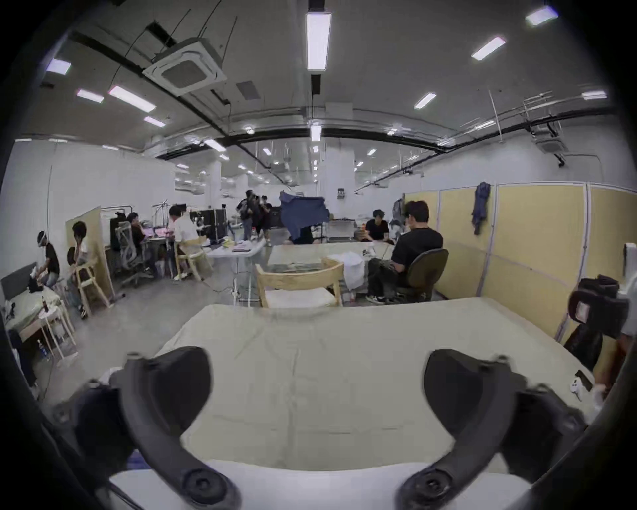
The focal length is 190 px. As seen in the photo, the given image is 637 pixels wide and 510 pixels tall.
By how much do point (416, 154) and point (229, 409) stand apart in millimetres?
10021

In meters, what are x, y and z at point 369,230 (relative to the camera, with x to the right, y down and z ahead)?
(1.002, -0.502, 3.613)

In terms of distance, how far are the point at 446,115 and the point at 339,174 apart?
206.23 inches

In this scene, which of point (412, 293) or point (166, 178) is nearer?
point (412, 293)

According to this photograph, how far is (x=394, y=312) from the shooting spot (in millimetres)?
981

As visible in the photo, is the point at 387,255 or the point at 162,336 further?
the point at 387,255

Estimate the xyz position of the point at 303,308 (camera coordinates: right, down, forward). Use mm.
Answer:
(-87, 299, 1054)

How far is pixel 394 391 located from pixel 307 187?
7.892 meters

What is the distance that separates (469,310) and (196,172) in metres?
9.589

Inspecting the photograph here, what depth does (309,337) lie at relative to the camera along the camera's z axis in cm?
79.1

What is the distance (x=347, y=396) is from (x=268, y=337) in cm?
43.6

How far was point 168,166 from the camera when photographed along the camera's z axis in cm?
444.9

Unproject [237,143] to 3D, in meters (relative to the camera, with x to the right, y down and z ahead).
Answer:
(-2.777, -3.862, 5.347)

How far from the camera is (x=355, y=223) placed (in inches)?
267.64

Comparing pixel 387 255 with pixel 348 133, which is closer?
pixel 387 255

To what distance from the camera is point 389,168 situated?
765.6 cm

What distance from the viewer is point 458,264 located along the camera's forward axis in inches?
70.78

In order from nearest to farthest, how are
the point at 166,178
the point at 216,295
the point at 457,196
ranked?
the point at 457,196 < the point at 216,295 < the point at 166,178

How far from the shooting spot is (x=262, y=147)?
23.261ft

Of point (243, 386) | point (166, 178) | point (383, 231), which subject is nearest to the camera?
point (243, 386)

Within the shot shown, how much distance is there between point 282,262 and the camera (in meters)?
1.963

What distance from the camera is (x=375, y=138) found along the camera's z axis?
536.5 cm

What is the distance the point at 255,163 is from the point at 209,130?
2.575 metres
